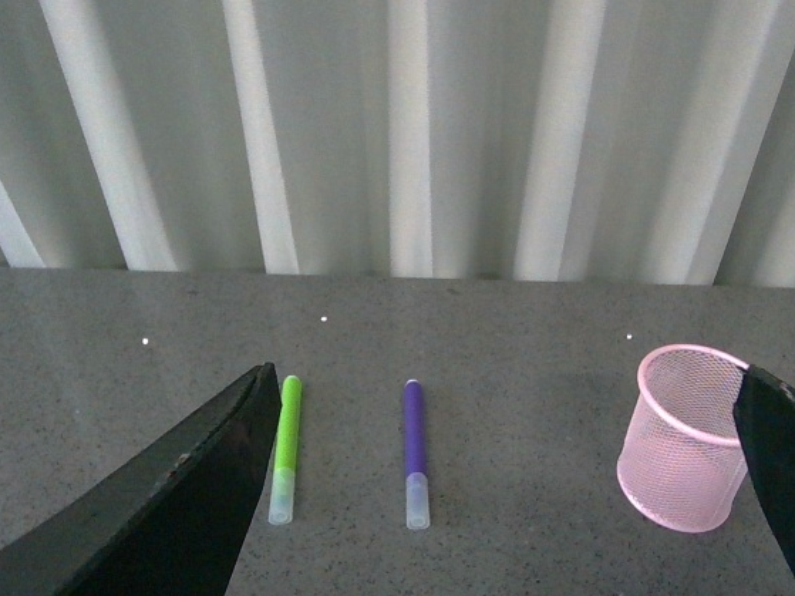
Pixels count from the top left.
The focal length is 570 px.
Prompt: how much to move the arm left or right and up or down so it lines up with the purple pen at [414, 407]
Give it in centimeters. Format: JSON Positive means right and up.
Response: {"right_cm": -3.8, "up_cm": -26.1}

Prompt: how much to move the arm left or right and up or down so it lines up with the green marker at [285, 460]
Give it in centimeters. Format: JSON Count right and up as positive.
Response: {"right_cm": -13.0, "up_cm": -25.7}

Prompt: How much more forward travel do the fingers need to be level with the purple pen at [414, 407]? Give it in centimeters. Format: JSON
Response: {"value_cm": 26.9}

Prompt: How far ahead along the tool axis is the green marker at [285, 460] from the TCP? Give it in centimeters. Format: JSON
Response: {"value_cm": 21.0}

